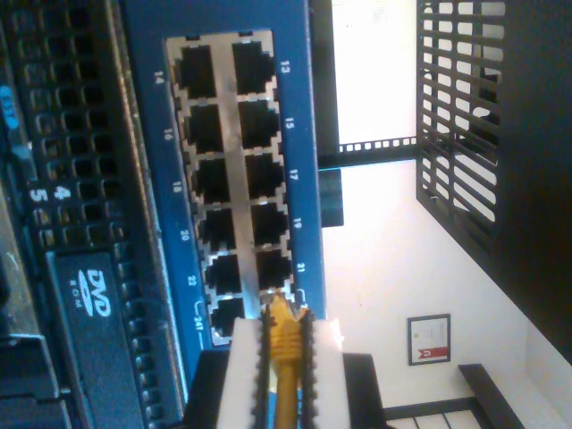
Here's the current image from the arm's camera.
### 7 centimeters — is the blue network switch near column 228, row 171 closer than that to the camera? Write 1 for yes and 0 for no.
0

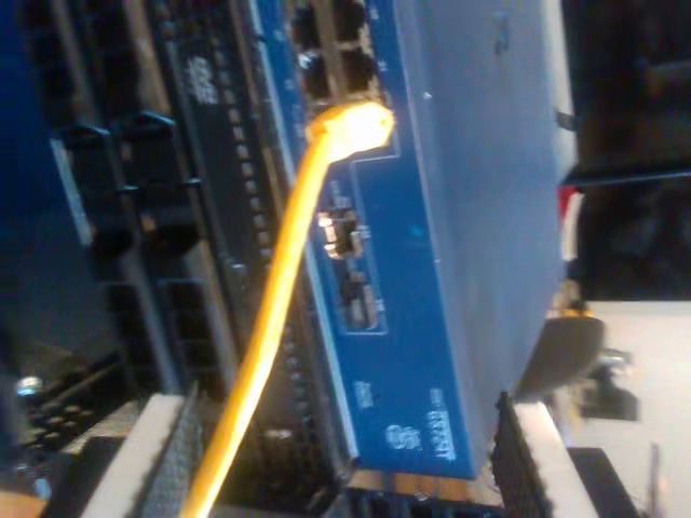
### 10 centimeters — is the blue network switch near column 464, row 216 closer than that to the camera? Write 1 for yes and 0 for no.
0

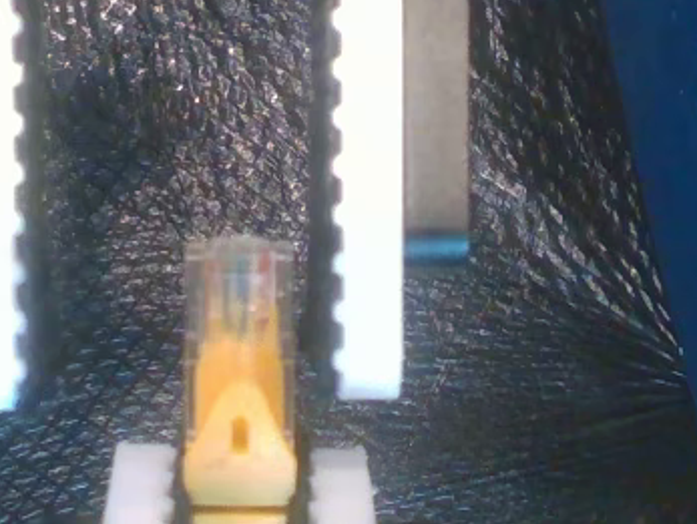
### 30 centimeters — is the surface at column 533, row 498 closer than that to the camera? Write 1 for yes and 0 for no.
0

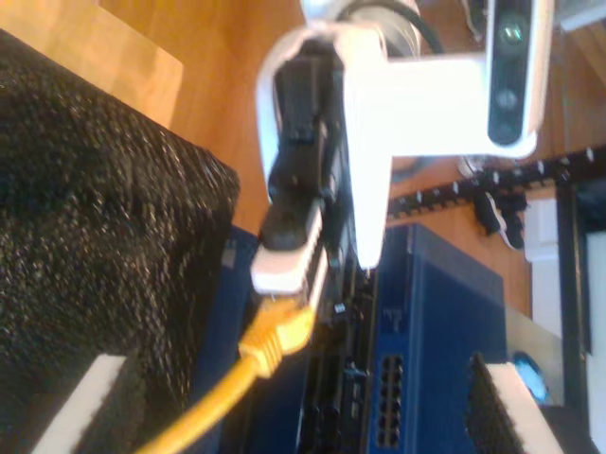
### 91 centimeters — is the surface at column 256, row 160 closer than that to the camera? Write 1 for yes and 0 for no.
0

